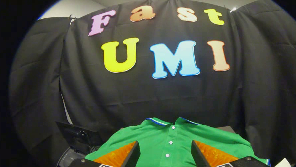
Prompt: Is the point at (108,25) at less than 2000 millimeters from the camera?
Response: Yes

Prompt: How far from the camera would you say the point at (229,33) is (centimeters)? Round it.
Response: About 64 centimeters

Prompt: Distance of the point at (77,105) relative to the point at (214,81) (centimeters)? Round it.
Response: About 117 centimeters

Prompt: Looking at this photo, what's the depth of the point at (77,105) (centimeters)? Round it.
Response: About 81 centimeters

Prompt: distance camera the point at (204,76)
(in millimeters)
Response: About 714 millimeters

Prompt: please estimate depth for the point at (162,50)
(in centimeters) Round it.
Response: About 78 centimeters

